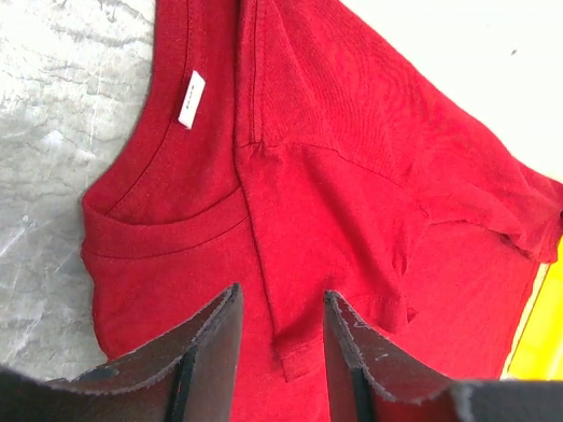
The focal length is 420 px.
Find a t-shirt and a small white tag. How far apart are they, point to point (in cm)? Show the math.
T-shirt: at (325, 170), depth ≈ 29.4 cm
Small white tag: at (196, 86), depth ≈ 22.3 cm
Difference across the image ≈ 8.0 cm
Depth difference = 29.4 - 22.3 = 7.1 cm
Total distance = sqrt(difference across the image^2 + depth difference^2) = sqrt(8.0^2 + 7.1^2) = 10.7 cm
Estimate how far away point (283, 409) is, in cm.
34.2
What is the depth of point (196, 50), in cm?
22.3
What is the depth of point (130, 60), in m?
0.208
